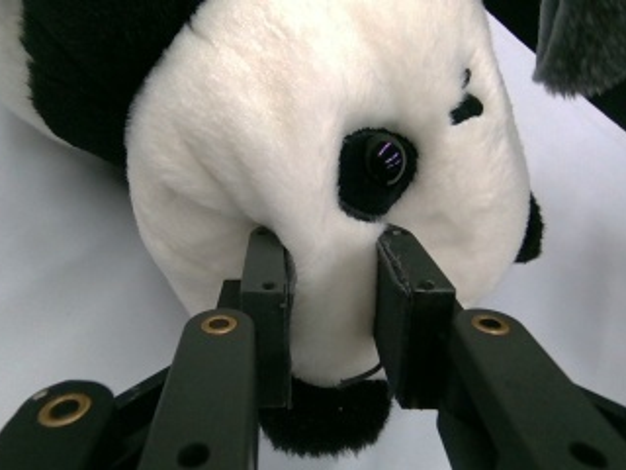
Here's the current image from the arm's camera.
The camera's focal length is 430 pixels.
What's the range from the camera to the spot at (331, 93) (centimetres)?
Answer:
10.5cm
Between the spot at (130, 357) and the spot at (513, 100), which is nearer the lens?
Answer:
the spot at (130, 357)
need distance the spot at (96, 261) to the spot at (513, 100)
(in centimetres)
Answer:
35.5cm
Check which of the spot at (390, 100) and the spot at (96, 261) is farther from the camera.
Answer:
the spot at (96, 261)
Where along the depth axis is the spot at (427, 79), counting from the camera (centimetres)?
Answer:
11.5cm
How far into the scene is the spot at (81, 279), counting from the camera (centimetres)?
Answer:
14.3cm
